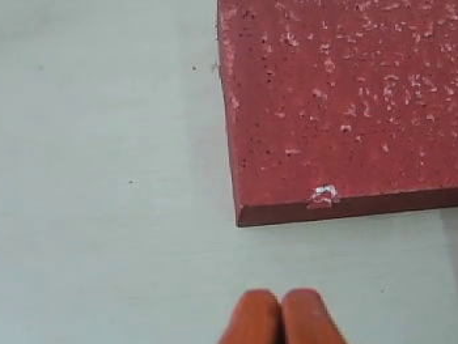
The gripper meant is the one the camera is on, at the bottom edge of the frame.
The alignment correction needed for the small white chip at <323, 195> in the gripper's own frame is 2.2cm to the right and 4.4cm down.
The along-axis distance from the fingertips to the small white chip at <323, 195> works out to 17.3cm.
